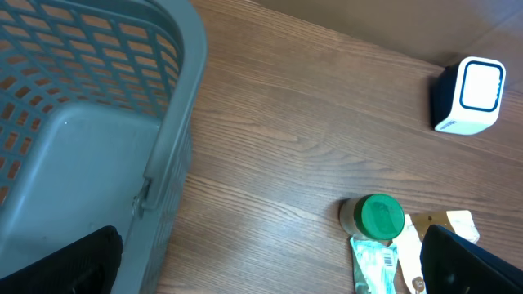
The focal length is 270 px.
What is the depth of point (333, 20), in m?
0.542
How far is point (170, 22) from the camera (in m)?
0.205
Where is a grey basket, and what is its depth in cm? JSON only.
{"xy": [99, 90], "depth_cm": 37.8}
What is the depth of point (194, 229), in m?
0.425
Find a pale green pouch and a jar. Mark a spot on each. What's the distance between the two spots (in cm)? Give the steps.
Pale green pouch: at (374, 256), depth ≈ 42.0 cm
Jar: at (371, 213), depth ≈ 37.6 cm
Offset in the image plane ≈ 8.4 cm
Depth offset = 42.0 - 37.6 = 4.4 cm
Straight-line distance = √(offset in the image plane² + depth offset²) = √(8.4² + 4.4²) = 9.5 cm
